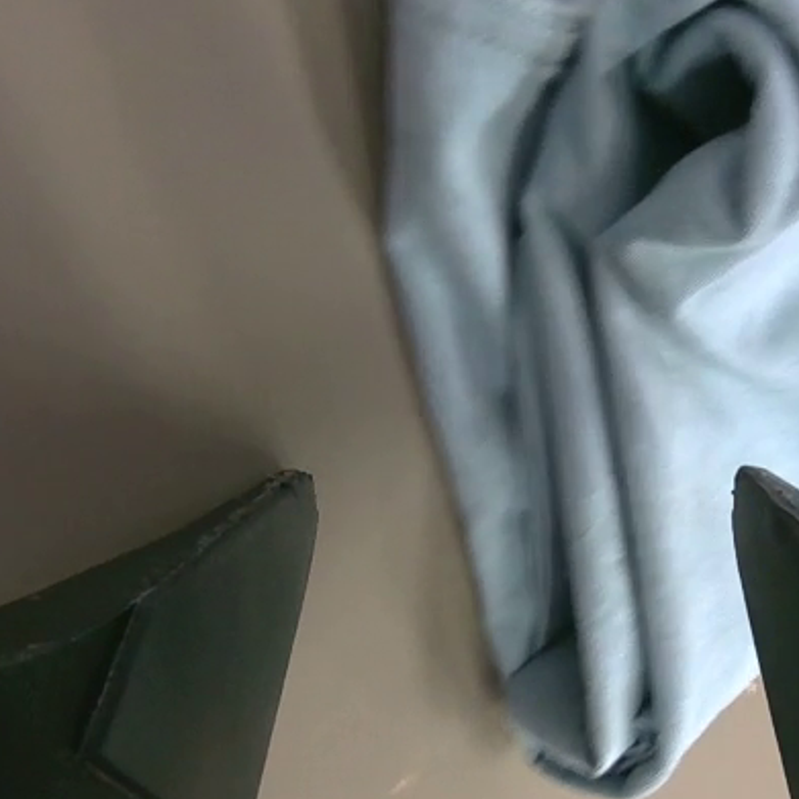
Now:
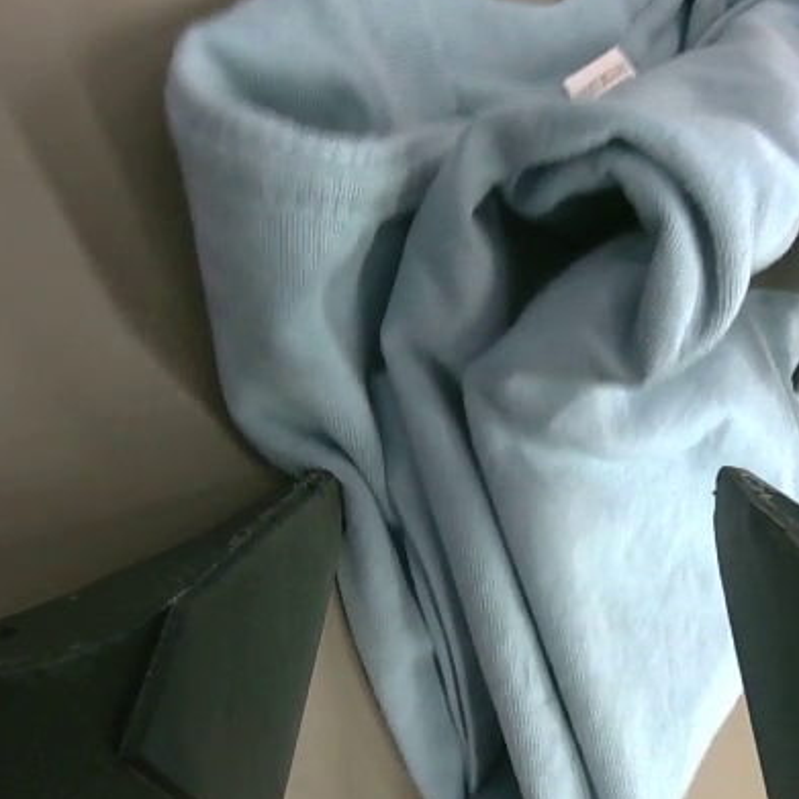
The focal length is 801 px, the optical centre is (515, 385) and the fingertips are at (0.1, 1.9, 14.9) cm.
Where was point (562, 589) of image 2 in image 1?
[657, 463]
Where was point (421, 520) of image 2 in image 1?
[532, 375]
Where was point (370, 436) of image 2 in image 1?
[502, 288]
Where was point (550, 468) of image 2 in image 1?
[670, 357]
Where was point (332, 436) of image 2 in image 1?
[468, 281]
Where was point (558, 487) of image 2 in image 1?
[674, 375]
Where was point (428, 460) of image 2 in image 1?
[547, 322]
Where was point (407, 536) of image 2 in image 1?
[518, 387]
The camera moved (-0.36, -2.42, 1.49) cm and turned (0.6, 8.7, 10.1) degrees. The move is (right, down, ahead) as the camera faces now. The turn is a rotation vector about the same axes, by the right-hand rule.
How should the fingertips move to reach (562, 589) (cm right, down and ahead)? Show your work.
Same point in image 1: (657, 463)
Lens distortion: small
Corrected for the turn = (657, 463) rotated by (-0.6, -8.7, -10.1) degrees = (547, 455)
Disparity in y = 455 - 589 = -134 px
Pixels from centre = 455 - 385 = 70 px
Depth = (focal length · move down - pixels from centre · move ahead) / disparity = (801 · (-2.42) - 70 · 1.49) / (-134) = (-1938.42 - 104.3) / (-134) = -2042.72 / (-134) = 15.2 cm
Right of the camera = (x - centre x) · depth / focal length = (562 - 515) · 15.2 / 801 = 0.9 cm
Down from the camera = (y - centre y) · depth / focal length = (589 - 385) · 15.2 / 801 = 3.9 cm
Offset = (right, down, depth) - fingertips = (0.9, 3.9, 15.2) - (0.1, 1.9, 14.9) = (0.8, 2.0, 0.3) cm
If I closed now, would that point be between the fingertips? maybe
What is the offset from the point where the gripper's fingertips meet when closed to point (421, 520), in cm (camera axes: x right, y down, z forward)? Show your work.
Same point in image 1: (532, 375)
Lens distortion: small
Corrected for the turn = (532, 375) rotated by (-0.6, -8.7, -10.1) degrees = (409, 391)
Disparity in y = 391 - 520 = -129 px
Pixels from centre = 391 - 385 = 6 px
Depth = (focal length · move down - pixels from centre · move ahead) / disparity = (801 · (-2.42) - 6 · 1.49) / (-129) = (-1938.42 - 8.94) / (-129) = -1947.36 / (-129) = 15.1 cm
Right of the camera = (x - centre x) · depth / focal length = (421 - 515) · 15.1 / 801 = -1.8 cm
Down from the camera = (y - centre y) · depth / focal length = (520 - 385) · 15.1 / 801 = 2.5 cm
Offset = (right, down, depth) - fingertips = (-1.8, 2.5, 15.1) - (0.1, 1.9, 14.9) = (-1.9, 0.6, 0.2) cm
If I closed now, would that point be between the fingertips? yes
